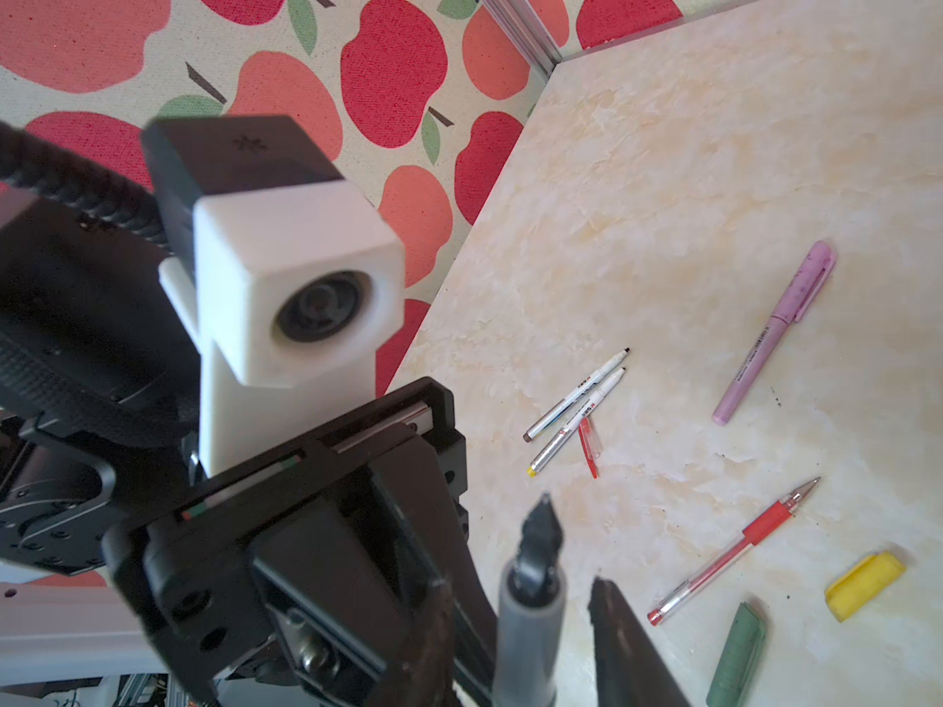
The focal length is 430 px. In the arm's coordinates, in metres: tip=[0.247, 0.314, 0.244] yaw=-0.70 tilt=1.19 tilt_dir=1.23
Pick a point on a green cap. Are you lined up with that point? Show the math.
Green cap: pixel (736, 657)
Where the gripper would land if lowered straight down: (786, 636)
Offset right in the picture ≈ -0.027 m
Offset up in the picture ≈ -0.010 m
Picture right, in the arm's axes = (cos(yaw), sin(yaw)) = (cos(-0.70), sin(-0.70)) = (0.765, -0.644)
Picture up, in the arm's axes = (-sin(yaw), cos(yaw)) = (0.644, 0.765)
Move = offset right × picture right + offset up × picture up = -0.027 × (0.765, -0.644) + (-0.010) × (0.644, 0.765) = (-0.027, 0.010) m
New position = tip + move = (0.247, 0.314) + (-0.027, 0.010) = (0.220, 0.324) m
Distance to move = √((-0.027)² + 0.010²) = 0.029 m
Lined up (within 0.02 m)? 0.029 ≥ 0.02, so no
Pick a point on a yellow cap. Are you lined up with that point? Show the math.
Yellow cap: pixel (864, 585)
Where the gripper would land if lowered straight down: (786, 636)
Offset right in the picture ≈ 0.046 m
Offset up in the picture ≈ 0.019 m
Picture right, in the arm's axes = (cos(yaw), sin(yaw)) = (cos(-0.70), sin(-0.70)) = (0.765, -0.644)
Picture up, in the arm's axes = (-sin(yaw), cos(yaw)) = (0.644, 0.765)
Move = offset right × picture right + offset up × picture up = 0.046 × (0.765, -0.644) + 0.019 × (0.644, 0.765) = (0.047, -0.015) m
New position = tip + move = (0.247, 0.314) + (0.047, -0.015) = (0.294, 0.299) m
Distance to move = √(0.047² + (-0.015)²) = 0.049 m
Lined up (within 0.02 m)? 0.049 ≥ 0.02, so no
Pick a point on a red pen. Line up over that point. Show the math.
Red pen: pixel (736, 550)
Where the gripper would land if lowered straight down: (786, 636)
Offset right in the picture ≈ -0.013 m
Offset up in the picture ≈ 0.043 m
Picture right, in the arm's axes = (cos(yaw), sin(yaw)) = (cos(-0.70), sin(-0.70)) = (0.765, -0.644)
Picture up, in the arm's axes = (-sin(yaw), cos(yaw)) = (0.644, 0.765)
Move = offset right × picture right + offset up × picture up = -0.013 × (0.765, -0.644) + 0.043 × (0.644, 0.765) = (0.018, 0.041) m
New position = tip + move = (0.247, 0.314) + (0.018, 0.041) = (0.265, 0.355) m
Distance to move = √(0.018² + 0.041²) = 0.045 m
Lined up already (within 0.02 m)? 0.045 ≥ 0.02, so no
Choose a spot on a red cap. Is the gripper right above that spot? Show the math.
Red cap: pixel (590, 448)
Where the gripper would land if lowered straight down: (786, 636)
Offset right in the picture ≈ -0.113 m
Offset up in the picture ≈ 0.136 m
Picture right, in the arm's axes = (cos(yaw), sin(yaw)) = (cos(-0.70), sin(-0.70)) = (0.765, -0.644)
Picture up, in the arm's axes = (-sin(yaw), cos(yaw)) = (0.644, 0.765)
Move = offset right × picture right + offset up × picture up = -0.113 × (0.765, -0.644) + 0.136 × (0.644, 0.765) = (0.001, 0.177) m
New position = tip + move = (0.247, 0.314) + (0.001, 0.177) = (0.248, 0.491) m
Distance to move = √(0.001² + 0.177²) = 0.177 m
Lined up (within 0.02 m)? 0.177 ≥ 0.02, so no
